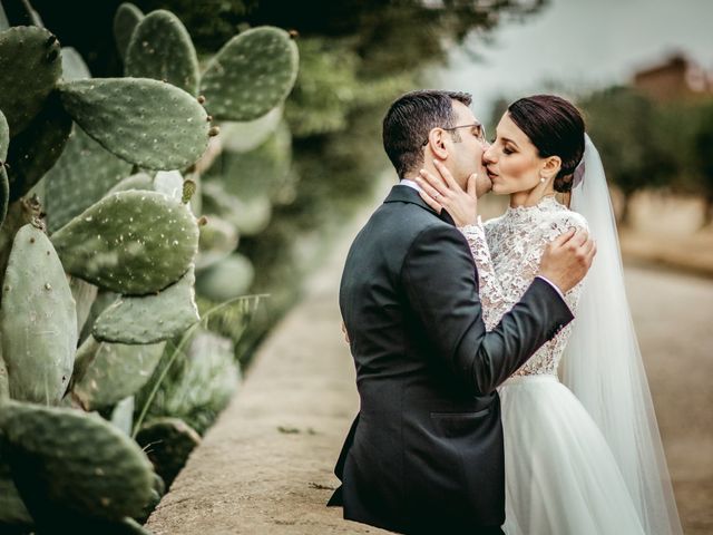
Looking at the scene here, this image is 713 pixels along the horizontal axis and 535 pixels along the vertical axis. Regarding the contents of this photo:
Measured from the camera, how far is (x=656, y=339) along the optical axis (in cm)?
1062

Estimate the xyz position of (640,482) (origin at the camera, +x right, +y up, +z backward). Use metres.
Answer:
(1.11, -0.84, -3.34)

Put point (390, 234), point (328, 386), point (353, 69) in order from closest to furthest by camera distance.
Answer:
1. point (390, 234)
2. point (328, 386)
3. point (353, 69)

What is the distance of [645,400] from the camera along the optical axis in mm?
3418

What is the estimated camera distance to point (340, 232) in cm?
2189

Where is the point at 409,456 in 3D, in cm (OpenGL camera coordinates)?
(16, -59, -265)

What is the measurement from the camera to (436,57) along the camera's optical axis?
811 cm

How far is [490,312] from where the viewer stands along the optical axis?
110 inches

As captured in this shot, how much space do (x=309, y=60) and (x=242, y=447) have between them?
318cm

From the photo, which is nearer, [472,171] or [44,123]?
[472,171]

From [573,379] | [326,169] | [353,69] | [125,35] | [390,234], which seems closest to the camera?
[390,234]

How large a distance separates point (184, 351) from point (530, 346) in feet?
10.8

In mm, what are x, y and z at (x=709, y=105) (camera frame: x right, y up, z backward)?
(12446, 5722, -30188)

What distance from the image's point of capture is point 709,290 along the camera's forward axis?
16.3 metres

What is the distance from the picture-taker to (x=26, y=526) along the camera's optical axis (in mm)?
2682

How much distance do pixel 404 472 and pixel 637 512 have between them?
116 centimetres

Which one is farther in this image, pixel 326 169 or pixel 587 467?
pixel 326 169

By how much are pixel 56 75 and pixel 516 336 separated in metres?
2.15

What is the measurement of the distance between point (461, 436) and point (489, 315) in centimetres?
41

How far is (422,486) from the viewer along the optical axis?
266cm

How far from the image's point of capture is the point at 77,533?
263cm

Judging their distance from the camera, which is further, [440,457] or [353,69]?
[353,69]

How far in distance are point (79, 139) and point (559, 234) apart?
2.51 metres
